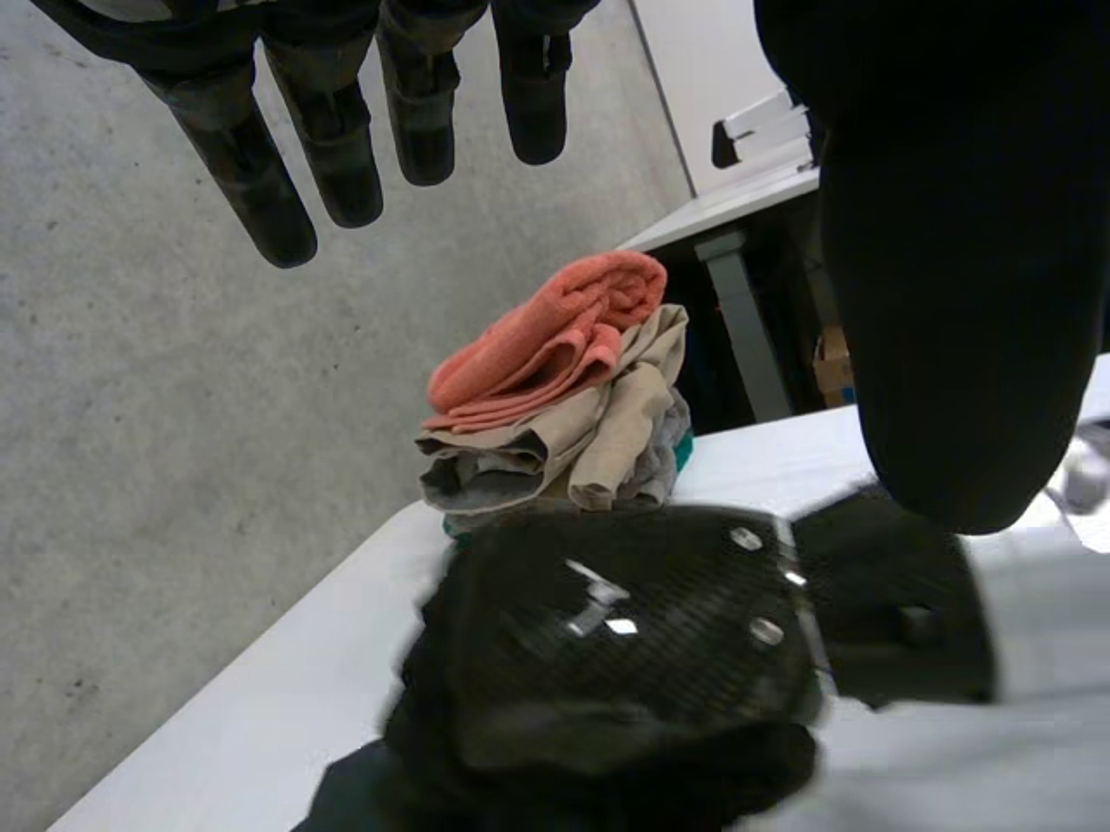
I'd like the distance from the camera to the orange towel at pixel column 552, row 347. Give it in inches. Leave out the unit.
21.2
